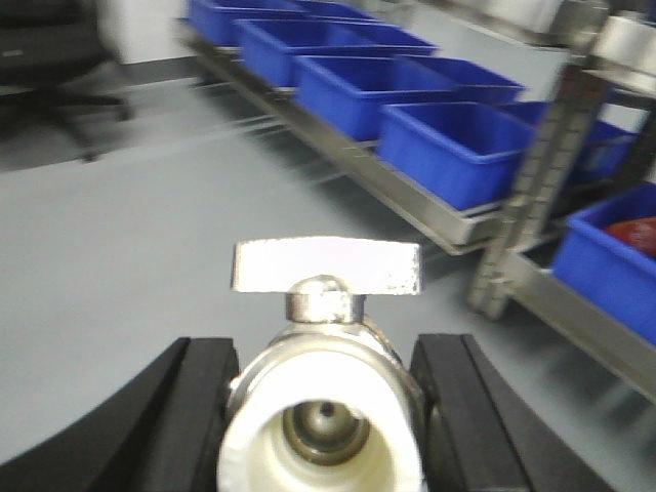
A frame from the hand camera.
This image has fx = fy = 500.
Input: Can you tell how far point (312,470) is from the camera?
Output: 0.10 meters
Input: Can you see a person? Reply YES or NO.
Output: NO
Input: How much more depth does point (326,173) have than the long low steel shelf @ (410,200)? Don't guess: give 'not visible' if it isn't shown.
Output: 0.55 meters
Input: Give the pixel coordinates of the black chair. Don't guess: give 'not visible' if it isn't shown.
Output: (51,62)
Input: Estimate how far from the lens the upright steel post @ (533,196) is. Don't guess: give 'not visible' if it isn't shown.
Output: 1.32 meters
